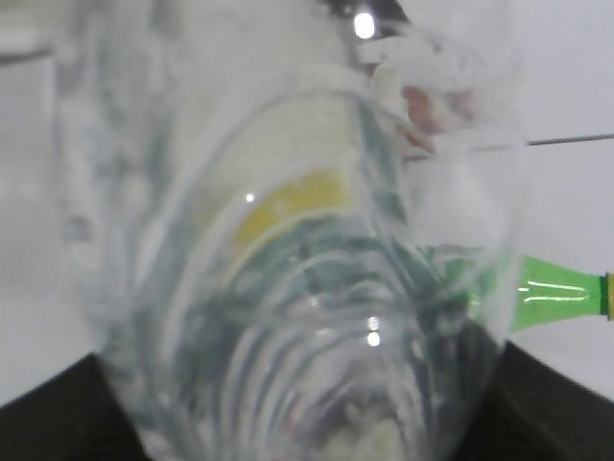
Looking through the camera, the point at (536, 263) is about 11.9in away.
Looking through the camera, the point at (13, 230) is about 7.6in away.
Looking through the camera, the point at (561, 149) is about 15.6in away.
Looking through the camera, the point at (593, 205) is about 14.9in away.
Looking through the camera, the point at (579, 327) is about 14.6in away.
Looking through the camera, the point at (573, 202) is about 15.1in away.
